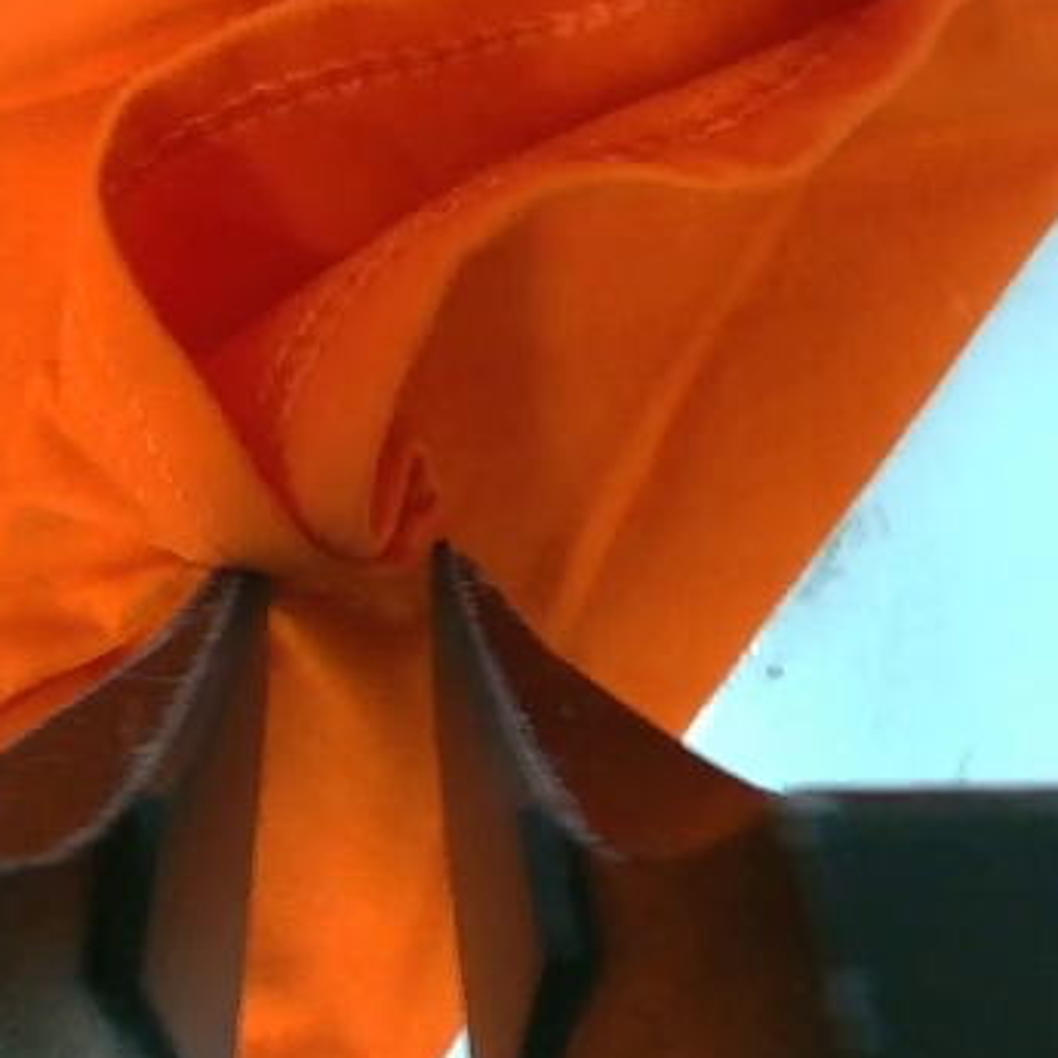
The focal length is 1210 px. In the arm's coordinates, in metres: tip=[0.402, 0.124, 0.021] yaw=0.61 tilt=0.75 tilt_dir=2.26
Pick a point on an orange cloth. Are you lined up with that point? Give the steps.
Orange cloth: at (23, 149)
Where the gripper would land if it went straight down: (347, 579)
Offset right in the picture ~ -0.039 m
Offset up in the picture ~ 0.053 m
Picture right, in the arm's axes = (cos(yaw), sin(yaw)) = (cos(0.61), sin(0.61)) = (0.820, 0.573)
Picture up, in the arm's axes = (-sin(yaw), cos(yaw)) = (-0.573, 0.820)
Move = offset right * picture right + offset up * picture up = -0.039 * (0.820, 0.573) + 0.053 * (-0.573, 0.820) = (-0.062, 0.021) m
Goal = tip + move = (0.402, 0.124) + (-0.062, 0.021) = (0.340, 0.145) m
Length of the move = sqrt((-0.062)**2 + 0.021**2) = 0.065 m
Lined up (within 0.02 m)? 0.065 >= 0.02, so no
